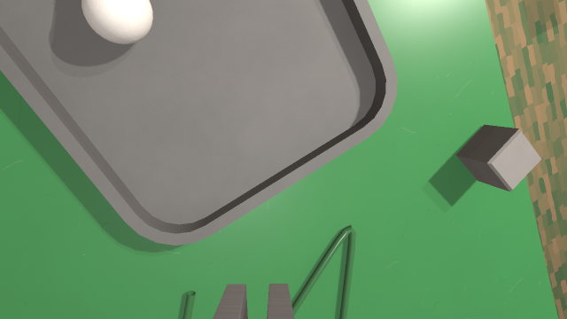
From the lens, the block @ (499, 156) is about 8.3 in away.
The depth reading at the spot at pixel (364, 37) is 7.8 in.
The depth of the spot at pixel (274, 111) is 8.0 in.
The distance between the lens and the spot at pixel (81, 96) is 7.1 in.
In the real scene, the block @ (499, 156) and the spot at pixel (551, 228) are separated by 70.2 in, point to point.
